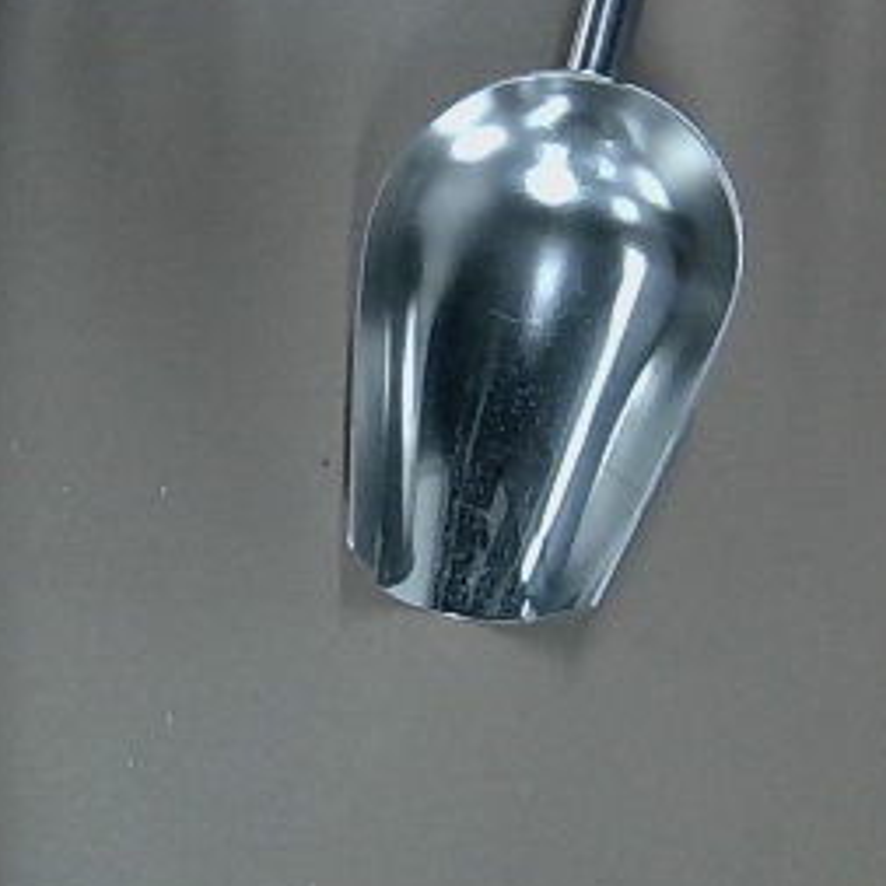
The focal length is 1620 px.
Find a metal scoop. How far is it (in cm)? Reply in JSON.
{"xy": [548, 274], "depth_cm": 43.3}
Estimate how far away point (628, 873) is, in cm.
45.5
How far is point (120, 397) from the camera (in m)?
0.456
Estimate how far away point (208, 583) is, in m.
0.455
